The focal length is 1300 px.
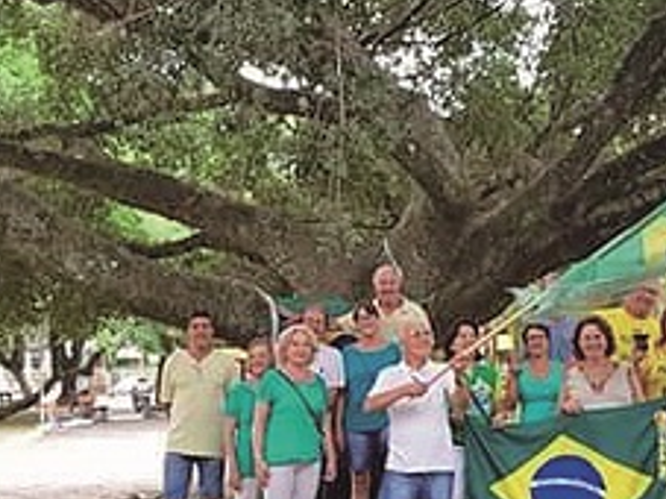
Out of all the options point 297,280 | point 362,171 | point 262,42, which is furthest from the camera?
point 362,171

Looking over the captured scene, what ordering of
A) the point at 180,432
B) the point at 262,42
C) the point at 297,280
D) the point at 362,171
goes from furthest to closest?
the point at 362,171 > the point at 297,280 > the point at 180,432 > the point at 262,42

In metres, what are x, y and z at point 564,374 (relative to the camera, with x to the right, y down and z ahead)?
(1.46, 0.79, 8.18)

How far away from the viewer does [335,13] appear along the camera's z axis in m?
7.84

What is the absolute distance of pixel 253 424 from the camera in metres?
7.98

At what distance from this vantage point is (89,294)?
11827 mm

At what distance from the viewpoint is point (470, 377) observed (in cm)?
843

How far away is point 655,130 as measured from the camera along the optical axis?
38.7 ft

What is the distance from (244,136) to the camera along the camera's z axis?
11231 millimetres

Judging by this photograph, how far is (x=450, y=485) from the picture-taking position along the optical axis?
7.71 m

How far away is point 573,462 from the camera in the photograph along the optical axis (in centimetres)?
798

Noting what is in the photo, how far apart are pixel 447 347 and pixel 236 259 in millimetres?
3855

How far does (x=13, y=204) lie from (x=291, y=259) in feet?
7.54

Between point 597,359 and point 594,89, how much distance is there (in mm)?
3548

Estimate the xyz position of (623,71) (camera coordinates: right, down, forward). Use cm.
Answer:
(200, -122, 905)

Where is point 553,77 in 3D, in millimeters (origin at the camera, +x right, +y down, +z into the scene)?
(1865, -1450, 11125)

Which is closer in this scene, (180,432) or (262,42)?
(262,42)

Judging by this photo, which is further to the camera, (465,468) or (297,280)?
(297,280)

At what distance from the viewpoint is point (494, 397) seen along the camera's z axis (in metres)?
8.41

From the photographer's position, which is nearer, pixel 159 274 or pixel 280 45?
pixel 280 45

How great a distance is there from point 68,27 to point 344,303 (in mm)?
3527

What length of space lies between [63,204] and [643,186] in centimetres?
587

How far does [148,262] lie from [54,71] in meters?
2.22
